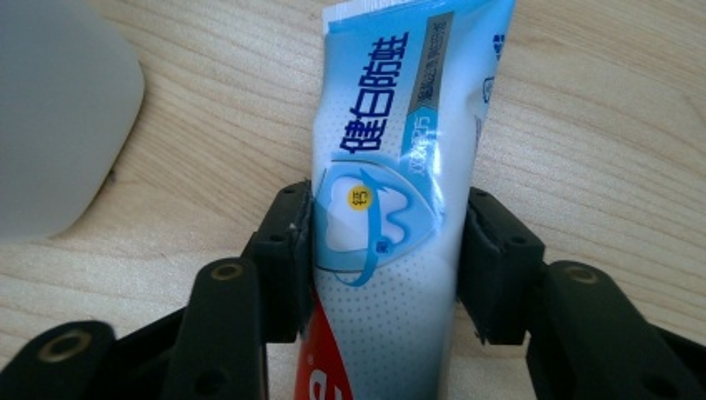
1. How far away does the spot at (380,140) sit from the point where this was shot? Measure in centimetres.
~8.3 cm
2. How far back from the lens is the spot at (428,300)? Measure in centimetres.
~7.1 cm
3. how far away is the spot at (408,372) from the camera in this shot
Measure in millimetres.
~69 mm
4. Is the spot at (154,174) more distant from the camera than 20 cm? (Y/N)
N
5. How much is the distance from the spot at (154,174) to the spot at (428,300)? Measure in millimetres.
~93 mm
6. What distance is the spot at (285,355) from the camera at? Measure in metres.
~0.110 m
